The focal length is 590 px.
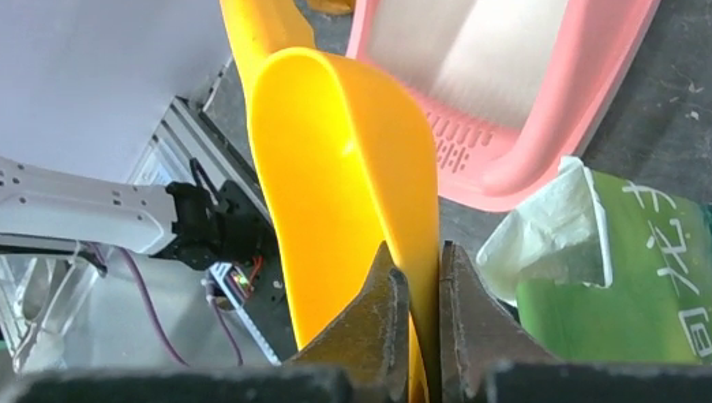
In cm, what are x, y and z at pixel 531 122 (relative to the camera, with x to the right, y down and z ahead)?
(14.0, -6.3, 45.4)

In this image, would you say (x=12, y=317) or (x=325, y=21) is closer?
(x=325, y=21)

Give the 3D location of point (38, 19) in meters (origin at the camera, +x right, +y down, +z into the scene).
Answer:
(-0.399, -0.232, 0.798)

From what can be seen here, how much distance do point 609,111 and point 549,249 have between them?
9.56 inches

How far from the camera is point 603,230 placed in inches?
11.35

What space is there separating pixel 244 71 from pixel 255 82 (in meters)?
0.017

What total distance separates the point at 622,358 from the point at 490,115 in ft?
1.226

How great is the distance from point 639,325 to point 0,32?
814 millimetres

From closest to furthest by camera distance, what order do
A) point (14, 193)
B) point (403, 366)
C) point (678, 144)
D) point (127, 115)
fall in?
point (403, 366) → point (678, 144) → point (14, 193) → point (127, 115)

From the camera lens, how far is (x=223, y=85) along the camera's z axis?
2.968 feet

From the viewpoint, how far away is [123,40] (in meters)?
0.873

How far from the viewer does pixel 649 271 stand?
28.4 cm

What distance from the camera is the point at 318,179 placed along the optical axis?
181mm

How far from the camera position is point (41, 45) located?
819 mm

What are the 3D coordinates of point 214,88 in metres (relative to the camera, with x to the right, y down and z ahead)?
(-0.210, -0.173, 0.925)

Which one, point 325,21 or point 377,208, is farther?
point 325,21

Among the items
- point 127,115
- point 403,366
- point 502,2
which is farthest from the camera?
point 127,115

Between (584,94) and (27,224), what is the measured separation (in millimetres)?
495

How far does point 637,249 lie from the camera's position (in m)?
0.288

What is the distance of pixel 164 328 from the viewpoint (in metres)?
0.895

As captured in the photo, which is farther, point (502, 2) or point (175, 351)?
point (175, 351)

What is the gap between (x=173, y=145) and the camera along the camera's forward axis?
95.4cm

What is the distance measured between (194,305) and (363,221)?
734 mm
